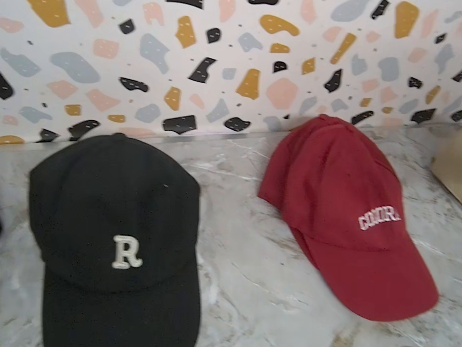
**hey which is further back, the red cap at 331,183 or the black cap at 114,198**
The red cap is the more distant one.

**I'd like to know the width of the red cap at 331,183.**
It's about 14.9 cm across.

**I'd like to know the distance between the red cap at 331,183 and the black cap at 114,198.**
They're about 25.7 cm apart.

